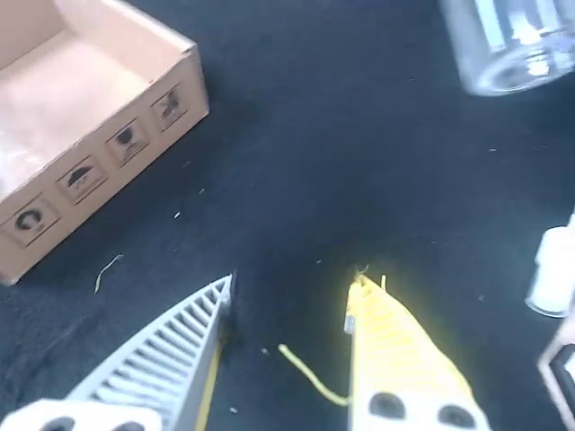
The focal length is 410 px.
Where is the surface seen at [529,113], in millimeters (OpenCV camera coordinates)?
(164, -63, 267)

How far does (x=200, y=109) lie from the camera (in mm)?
276

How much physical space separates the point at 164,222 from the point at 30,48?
0.646ft

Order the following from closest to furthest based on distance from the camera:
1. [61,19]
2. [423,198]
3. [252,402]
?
1. [252,402]
2. [423,198]
3. [61,19]

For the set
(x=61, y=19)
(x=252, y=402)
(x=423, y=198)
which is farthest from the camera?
(x=61, y=19)

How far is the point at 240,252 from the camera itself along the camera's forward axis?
232 millimetres

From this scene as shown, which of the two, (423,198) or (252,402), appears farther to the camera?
(423,198)

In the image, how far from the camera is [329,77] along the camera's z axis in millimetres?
296

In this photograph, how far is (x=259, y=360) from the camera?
20.3 cm

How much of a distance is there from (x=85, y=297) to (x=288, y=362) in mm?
117

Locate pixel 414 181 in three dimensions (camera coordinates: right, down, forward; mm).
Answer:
(82, -17, 247)

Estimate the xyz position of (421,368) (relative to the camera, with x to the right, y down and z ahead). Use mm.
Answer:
(30, 33, 86)

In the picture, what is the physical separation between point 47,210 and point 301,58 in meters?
0.202

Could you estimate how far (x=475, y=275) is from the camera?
21.7 centimetres

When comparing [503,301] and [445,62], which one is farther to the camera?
[445,62]

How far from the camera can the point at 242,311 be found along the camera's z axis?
216 mm

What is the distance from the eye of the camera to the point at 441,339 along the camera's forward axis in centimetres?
20.2

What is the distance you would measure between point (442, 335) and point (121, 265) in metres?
0.176

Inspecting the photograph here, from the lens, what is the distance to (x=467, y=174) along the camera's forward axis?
24.6 centimetres

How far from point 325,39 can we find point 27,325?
276 millimetres

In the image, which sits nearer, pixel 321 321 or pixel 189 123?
pixel 321 321

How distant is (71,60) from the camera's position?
0.328 m

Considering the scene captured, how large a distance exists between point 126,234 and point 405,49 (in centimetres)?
23.7
